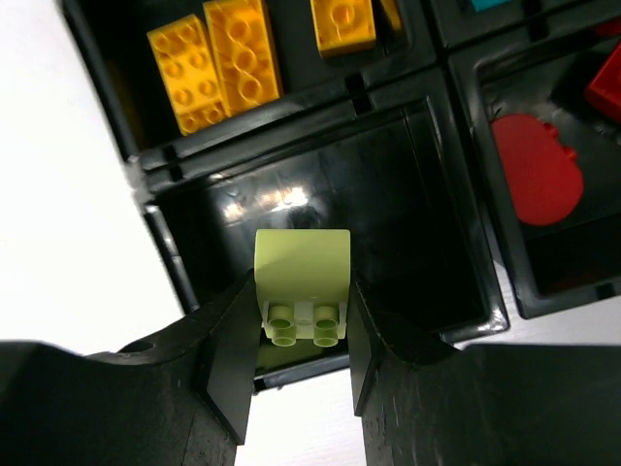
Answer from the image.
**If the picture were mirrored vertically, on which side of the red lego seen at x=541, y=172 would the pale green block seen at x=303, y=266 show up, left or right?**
Left.

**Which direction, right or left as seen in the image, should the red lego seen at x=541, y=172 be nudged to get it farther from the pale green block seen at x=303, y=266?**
Right.

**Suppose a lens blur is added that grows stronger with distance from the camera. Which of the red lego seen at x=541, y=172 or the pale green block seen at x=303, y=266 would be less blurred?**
The pale green block.

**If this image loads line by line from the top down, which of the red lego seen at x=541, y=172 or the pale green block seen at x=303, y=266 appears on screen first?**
The red lego.

